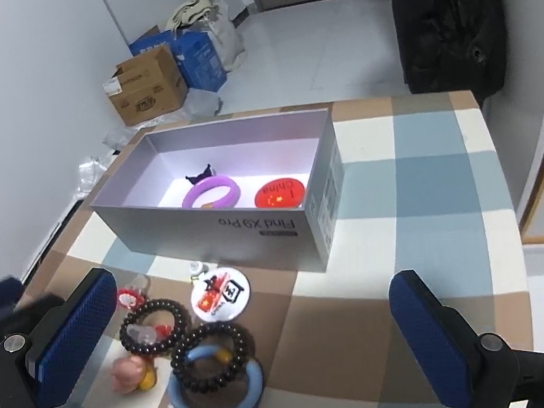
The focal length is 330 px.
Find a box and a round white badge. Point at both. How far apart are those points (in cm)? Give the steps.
Box: at (259, 149), depth ≈ 27.1 cm
Round white badge: at (220, 293), depth ≈ 20.8 cm
Gap across the image ≈ 10.4 cm
Depth gap = 27.1 - 20.8 = 6.3 cm
Straight-line distance = √(gap across the image² + depth gap²) = √(10.4² + 6.3²) = 12.2 cm
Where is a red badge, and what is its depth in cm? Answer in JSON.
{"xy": [285, 192], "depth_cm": 25.6}
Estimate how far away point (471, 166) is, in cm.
21.1
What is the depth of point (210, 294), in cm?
21.0
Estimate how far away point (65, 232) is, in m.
0.333
